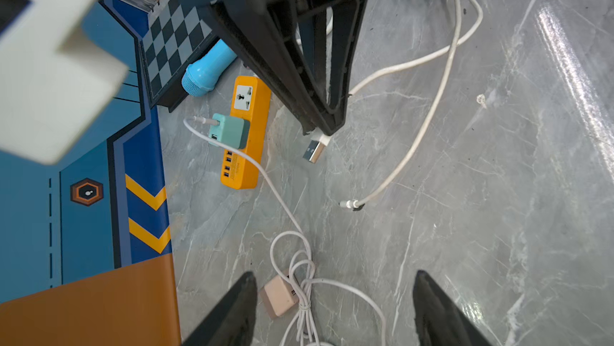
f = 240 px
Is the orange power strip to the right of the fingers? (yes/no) no
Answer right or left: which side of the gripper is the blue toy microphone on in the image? left
